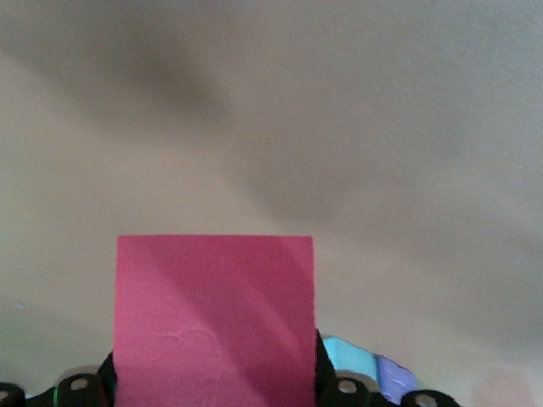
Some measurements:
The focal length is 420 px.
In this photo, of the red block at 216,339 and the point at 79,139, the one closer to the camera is the red block at 216,339.
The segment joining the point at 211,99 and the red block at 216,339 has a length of 0.146m.
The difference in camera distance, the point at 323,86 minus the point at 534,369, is -0.223m.
